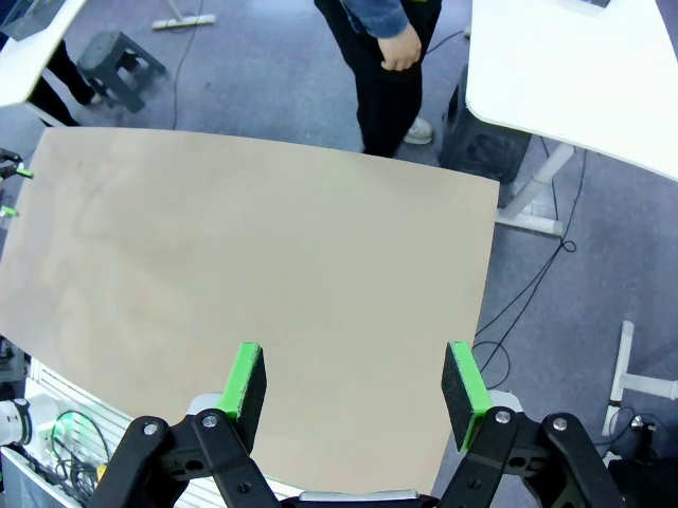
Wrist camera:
the spot at pixel (545, 284) depth: 143 cm
the spot at pixel (155, 282) z-depth: 69 cm
the spot at pixel (488, 138) vs the spot at pixel (251, 276) nearer camera: The spot at pixel (251, 276)
the spot at pixel (663, 311) to the spot at pixel (427, 466) depth separation: 75 cm
